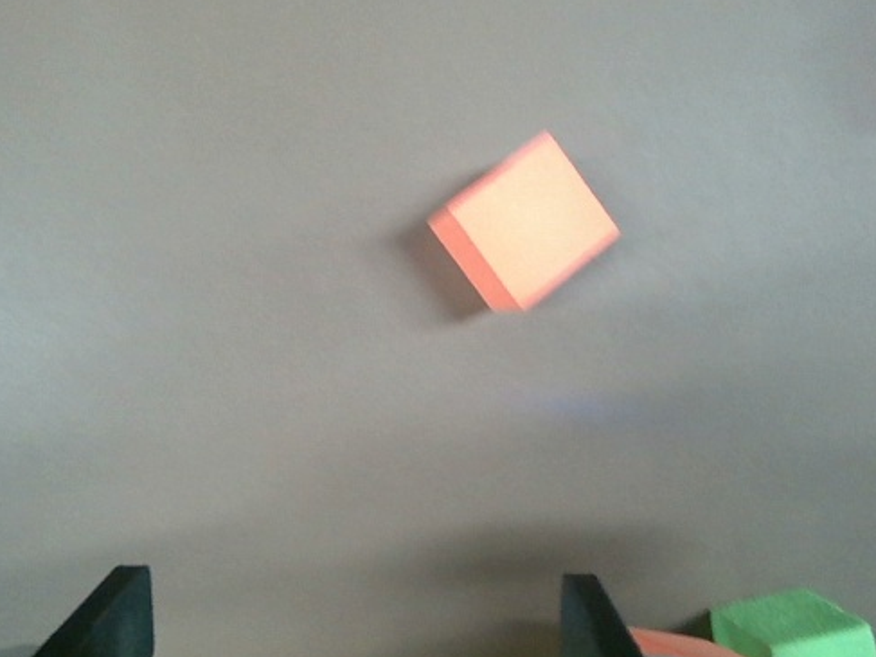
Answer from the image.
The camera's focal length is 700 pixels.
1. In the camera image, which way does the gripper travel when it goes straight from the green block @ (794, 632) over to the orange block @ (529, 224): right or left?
left
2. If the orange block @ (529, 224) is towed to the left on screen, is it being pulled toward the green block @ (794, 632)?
no
